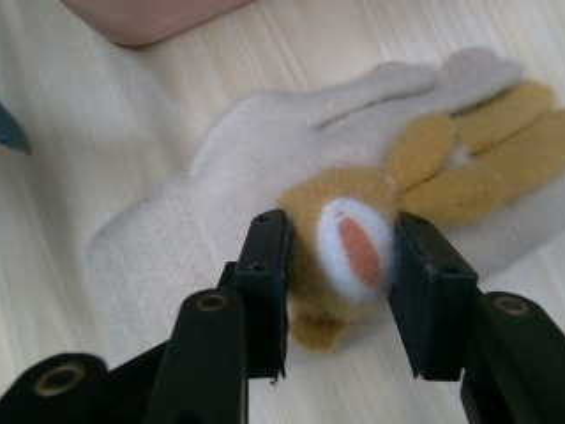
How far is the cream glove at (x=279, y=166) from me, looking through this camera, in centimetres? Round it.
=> 10 cm
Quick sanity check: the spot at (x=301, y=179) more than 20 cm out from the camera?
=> No
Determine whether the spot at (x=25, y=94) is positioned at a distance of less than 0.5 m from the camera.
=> Yes
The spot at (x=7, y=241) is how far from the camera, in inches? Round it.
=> 7 in
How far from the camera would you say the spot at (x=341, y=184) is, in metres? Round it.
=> 0.08 m
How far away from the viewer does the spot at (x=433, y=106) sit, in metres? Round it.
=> 0.11 m
